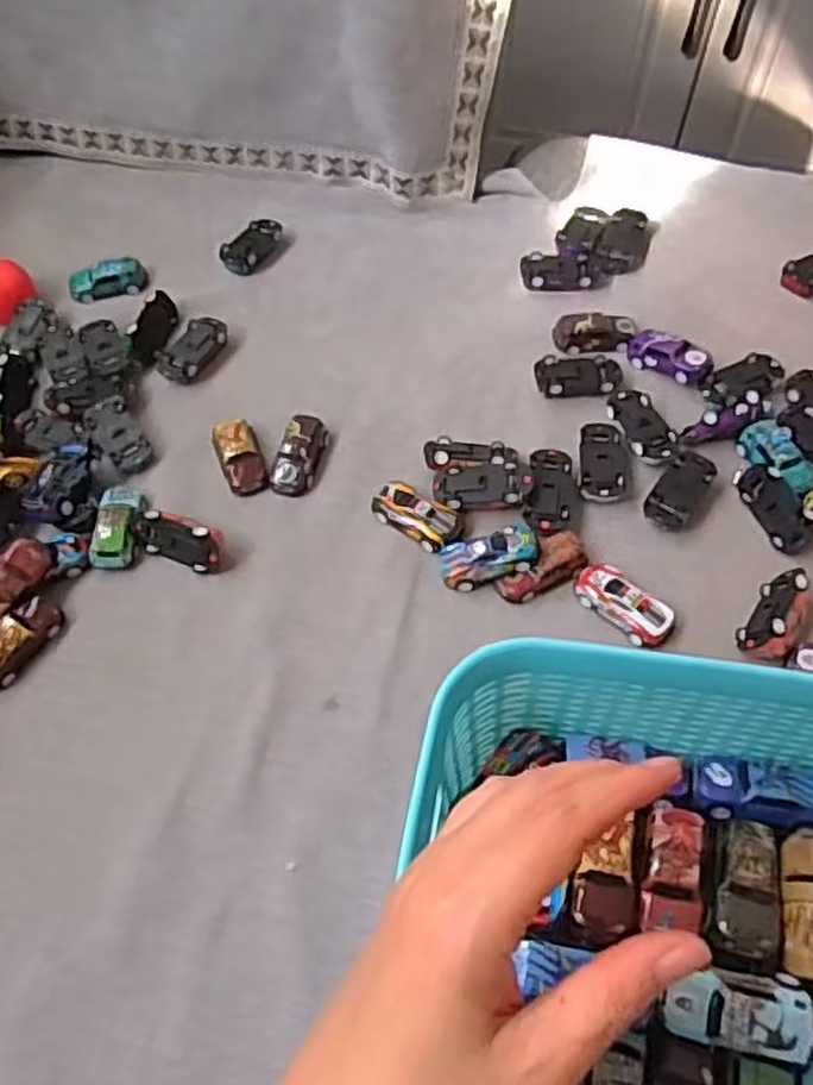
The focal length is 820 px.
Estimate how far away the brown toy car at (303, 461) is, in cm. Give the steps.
Edge pixels: (314, 416), (285, 497)
Physical size ≈ 6.0 cm
Size in the image = √((314 - 285)² + (497 - 416)²) = 86 px
Distance = focal length · physical size / size in the image = 820 · 6.0 / 86 = 57.2 cm
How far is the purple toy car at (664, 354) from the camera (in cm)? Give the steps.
Edge pixels: (628, 340), (712, 371)
Physical size ≈ 6.8 cm
Size in the image = √((712 - 628)² + (371 - 340)²) = 90 px
Distance = focal length · physical size / size in the image = 820 · 6.8 / 90 = 62.0 cm
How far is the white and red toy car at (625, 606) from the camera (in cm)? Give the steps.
Edge pixels: (581, 571), (668, 638)
Physical size ≈ 6.9 cm
Size in the image = √((668 - 581)² + (638 - 571)²) = 110 px
Distance = focal length · physical size / size in the image = 820 · 6.9 / 110 = 51.4 cm
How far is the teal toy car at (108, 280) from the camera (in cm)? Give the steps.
Edge pixels: (68, 287), (148, 272)
Physical size ≈ 7.0 cm
Size in the image = √((148 - 68)² + (287 - 272)²) = 81 px
Distance = focal length · physical size / size in the image = 820 · 7.0 / 81 = 70.9 cm
